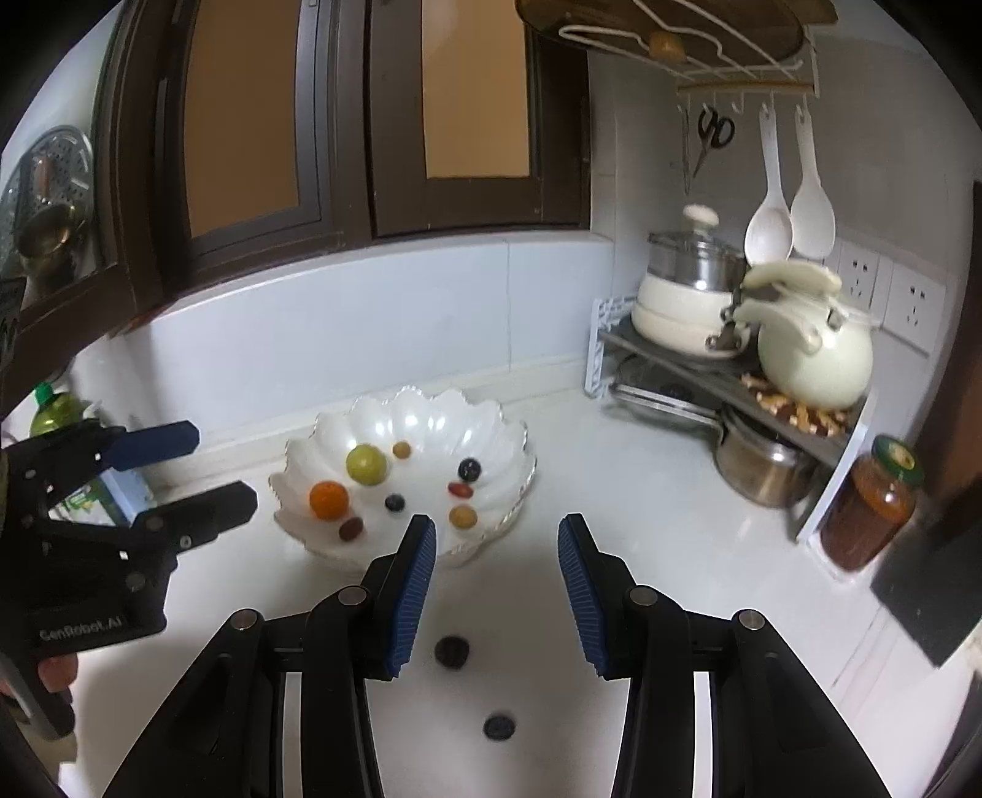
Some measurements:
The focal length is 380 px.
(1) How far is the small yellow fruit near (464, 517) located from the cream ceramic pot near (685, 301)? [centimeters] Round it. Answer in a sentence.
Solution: The estimated distance from the cream ceramic pot near (685, 301) to the small yellow fruit near (464, 517) is 35cm.
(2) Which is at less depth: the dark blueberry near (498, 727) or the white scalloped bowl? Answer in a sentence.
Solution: Between the dark blueberry near (498, 727) and the white scalloped bowl, the one more in the foreground is the dark blueberry.
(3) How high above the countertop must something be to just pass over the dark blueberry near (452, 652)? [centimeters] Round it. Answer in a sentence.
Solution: Measured up from the countertop, the highest point of the dark blueberry near (452, 652) is at 2cm.
